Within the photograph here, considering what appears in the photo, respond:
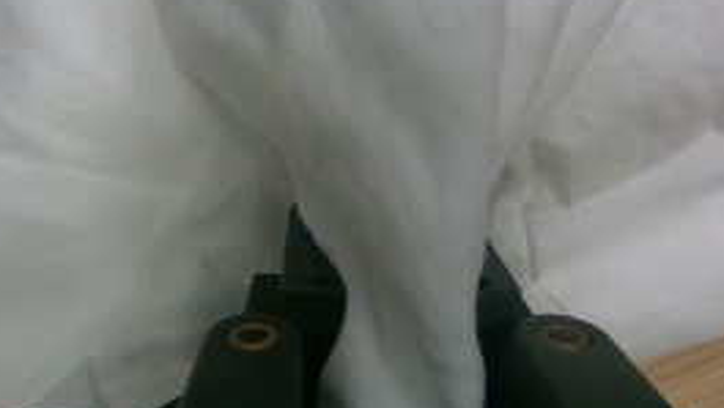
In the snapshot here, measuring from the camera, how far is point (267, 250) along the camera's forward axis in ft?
0.38

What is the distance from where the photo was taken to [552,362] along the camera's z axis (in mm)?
71

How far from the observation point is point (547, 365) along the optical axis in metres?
0.07

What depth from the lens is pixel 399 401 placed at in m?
0.08

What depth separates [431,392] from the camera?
0.08 metres

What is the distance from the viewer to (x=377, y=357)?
8.0 cm

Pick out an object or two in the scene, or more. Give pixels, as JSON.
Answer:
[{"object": "cloth", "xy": [396, 349]}]

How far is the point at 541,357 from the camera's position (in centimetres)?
7.3

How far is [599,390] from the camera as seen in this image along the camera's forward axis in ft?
0.22
